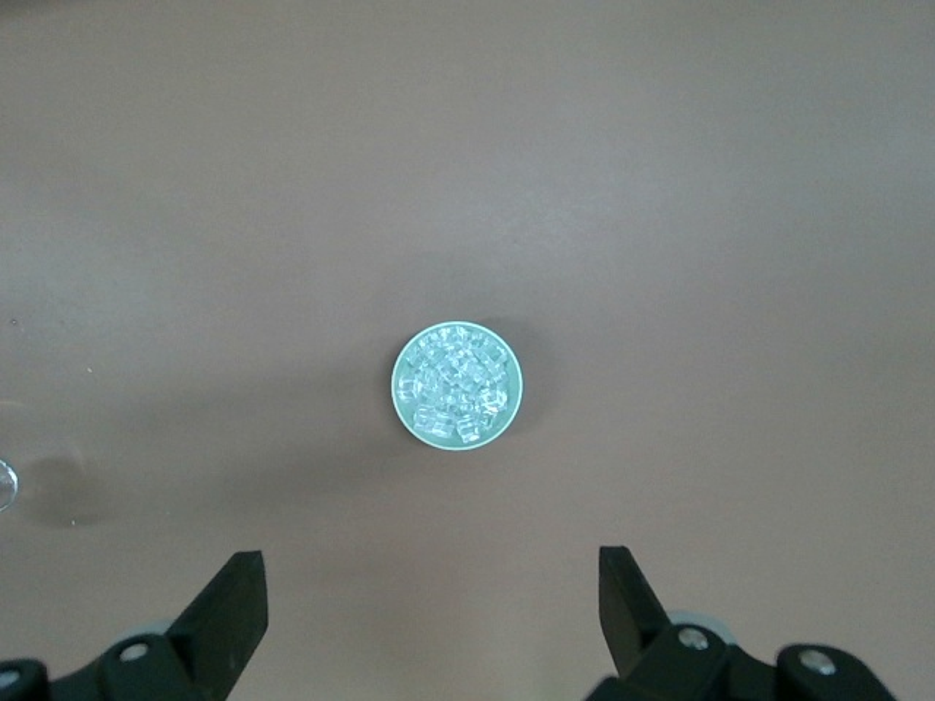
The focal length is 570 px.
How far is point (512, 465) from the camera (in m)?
0.648
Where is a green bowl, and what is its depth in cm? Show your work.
Location: (514, 376)
Endpoints: (410, 339), (502, 431)
Size in pixels = √((502 - 410)² + (431 - 339)²) = 130 px
Actual size ≈ 13.5 cm
Depth = focal length × actual size / size in pixels = 570 × 13.5 / 130 = 59.2 cm
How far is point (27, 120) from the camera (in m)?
0.590
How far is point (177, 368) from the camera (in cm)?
62.6
